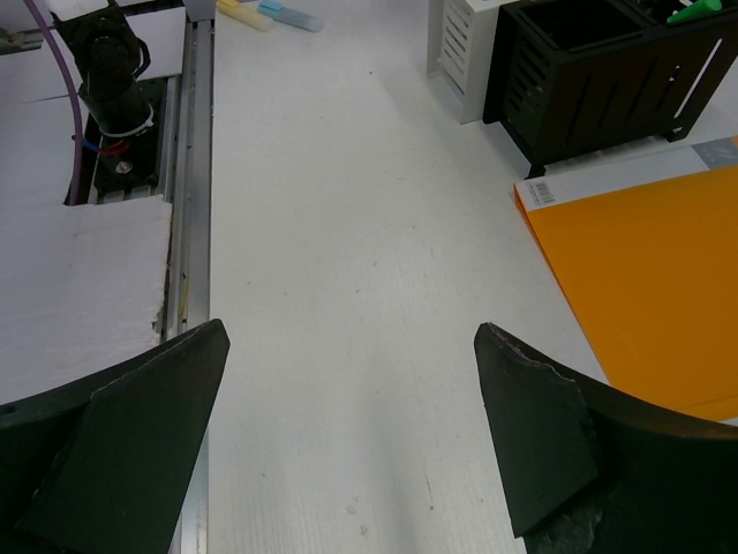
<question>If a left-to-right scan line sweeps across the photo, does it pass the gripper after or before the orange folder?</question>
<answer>before</answer>
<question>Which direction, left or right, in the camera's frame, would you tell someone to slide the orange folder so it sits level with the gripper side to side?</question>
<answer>left</answer>
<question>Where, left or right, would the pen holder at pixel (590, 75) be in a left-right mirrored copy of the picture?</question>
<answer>left</answer>
